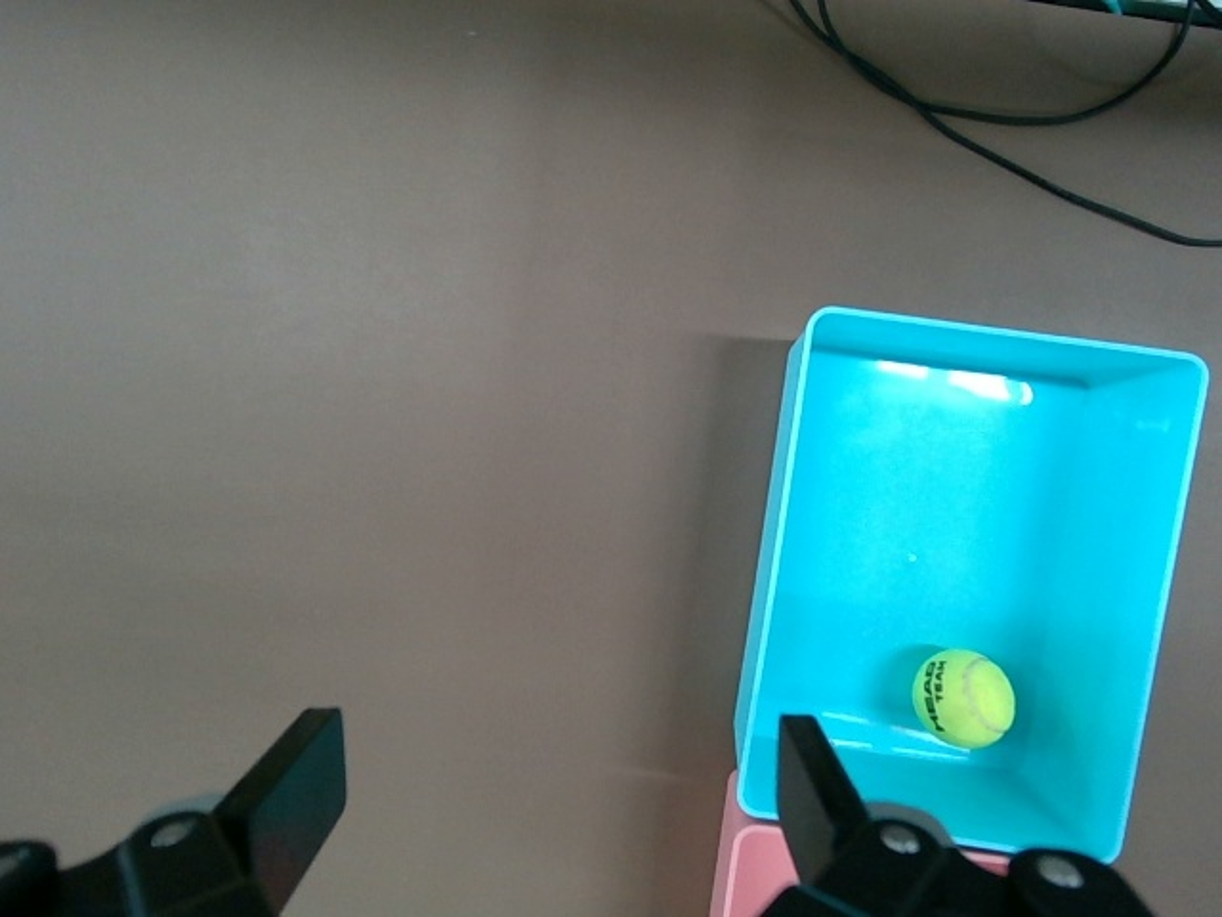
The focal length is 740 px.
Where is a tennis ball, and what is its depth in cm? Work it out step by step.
Position in the image: (961, 688)
Edge pixels: (931, 731), (997, 665)
Apparent span = sqrt((997 - 931)^2 + (731 - 665)^2) = 93 px
Physical span: about 6.3 cm
Distance from the camera = focal length * physical span / apparent span = 740 * 6.3 / 93 = 50.1 cm
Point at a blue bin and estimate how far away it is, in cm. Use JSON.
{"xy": [978, 491], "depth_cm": 53.7}
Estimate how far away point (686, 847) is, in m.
0.56
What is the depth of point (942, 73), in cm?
52.9
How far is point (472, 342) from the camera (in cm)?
55.1
